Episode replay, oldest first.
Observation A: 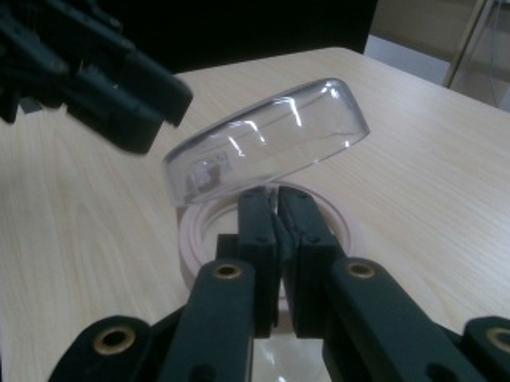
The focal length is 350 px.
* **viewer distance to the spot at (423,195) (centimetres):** 33.0
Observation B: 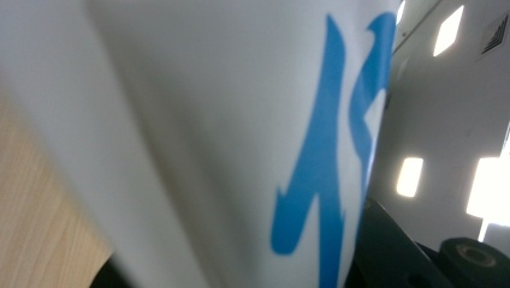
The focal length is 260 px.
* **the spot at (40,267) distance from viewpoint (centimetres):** 17.5
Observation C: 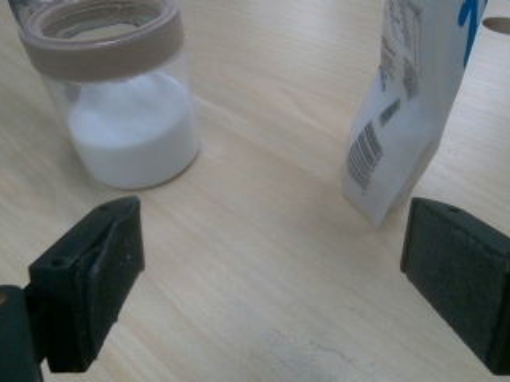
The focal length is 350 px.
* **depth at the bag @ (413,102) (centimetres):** 15.1
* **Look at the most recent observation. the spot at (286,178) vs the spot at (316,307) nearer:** spot at (316,307)
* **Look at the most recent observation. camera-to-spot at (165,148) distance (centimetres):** 20.3
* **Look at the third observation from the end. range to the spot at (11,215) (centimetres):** 27.6
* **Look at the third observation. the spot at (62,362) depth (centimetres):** 6.5
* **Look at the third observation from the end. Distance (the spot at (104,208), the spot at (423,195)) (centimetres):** 28.9
